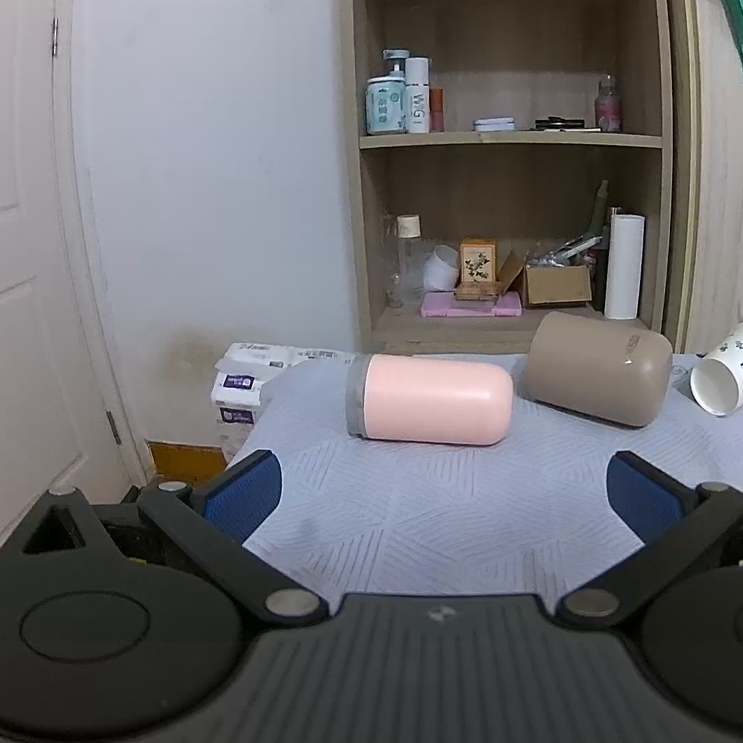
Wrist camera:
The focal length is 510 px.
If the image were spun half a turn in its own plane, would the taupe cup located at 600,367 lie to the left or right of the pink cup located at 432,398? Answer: left
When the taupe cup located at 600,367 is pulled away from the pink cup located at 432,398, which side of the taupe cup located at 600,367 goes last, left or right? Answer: left
